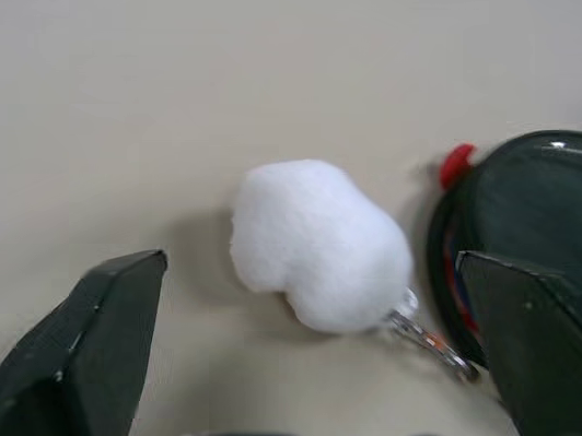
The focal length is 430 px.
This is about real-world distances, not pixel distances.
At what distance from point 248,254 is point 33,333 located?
8.3 centimetres

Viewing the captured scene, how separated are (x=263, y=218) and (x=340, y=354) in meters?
0.052

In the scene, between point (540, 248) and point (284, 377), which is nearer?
point (284, 377)

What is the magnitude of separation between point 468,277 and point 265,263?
0.209ft

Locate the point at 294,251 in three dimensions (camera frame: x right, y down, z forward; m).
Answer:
(0.001, 0.011, 0.136)

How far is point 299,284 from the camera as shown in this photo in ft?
0.454

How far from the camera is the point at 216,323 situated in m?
0.139

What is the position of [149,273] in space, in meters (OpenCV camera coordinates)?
(-0.030, 0.012, 0.091)

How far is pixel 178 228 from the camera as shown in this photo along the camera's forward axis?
0.163 meters

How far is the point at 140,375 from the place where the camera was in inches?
3.24

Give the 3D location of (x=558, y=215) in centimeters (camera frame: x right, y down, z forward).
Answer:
(12.0, -0.1, 19.6)

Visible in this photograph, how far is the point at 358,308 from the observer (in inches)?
5.49

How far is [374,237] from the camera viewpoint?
0.460 ft

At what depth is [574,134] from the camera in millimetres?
229

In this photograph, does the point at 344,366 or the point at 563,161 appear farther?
the point at 563,161

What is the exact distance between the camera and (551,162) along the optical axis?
217 millimetres

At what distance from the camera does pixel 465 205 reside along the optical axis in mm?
184

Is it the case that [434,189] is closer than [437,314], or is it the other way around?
[437,314]

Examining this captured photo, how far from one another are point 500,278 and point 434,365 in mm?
72

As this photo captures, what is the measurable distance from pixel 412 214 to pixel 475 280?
0.098m

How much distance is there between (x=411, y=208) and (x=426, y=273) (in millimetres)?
35
